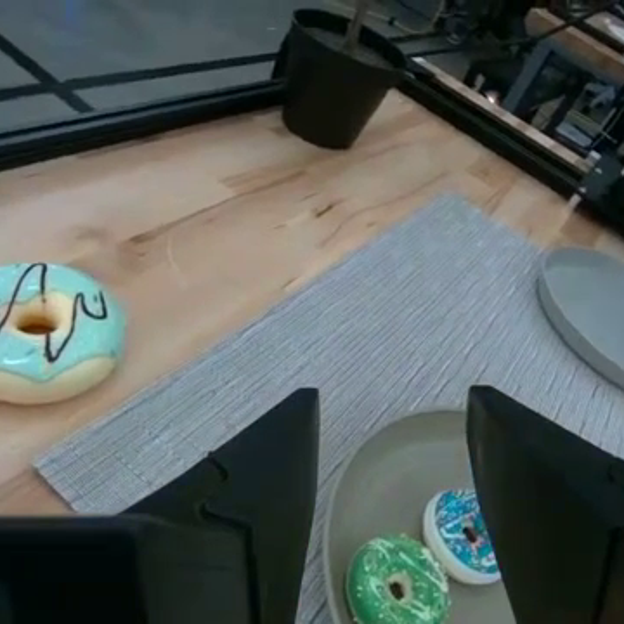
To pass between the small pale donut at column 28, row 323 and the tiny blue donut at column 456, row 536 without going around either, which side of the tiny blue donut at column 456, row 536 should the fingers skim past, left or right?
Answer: left
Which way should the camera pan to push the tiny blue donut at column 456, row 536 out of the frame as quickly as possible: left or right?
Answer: left
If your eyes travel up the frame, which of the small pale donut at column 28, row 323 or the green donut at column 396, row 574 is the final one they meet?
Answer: the small pale donut
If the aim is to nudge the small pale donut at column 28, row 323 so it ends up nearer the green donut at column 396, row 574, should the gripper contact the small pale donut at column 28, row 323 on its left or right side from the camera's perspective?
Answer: left
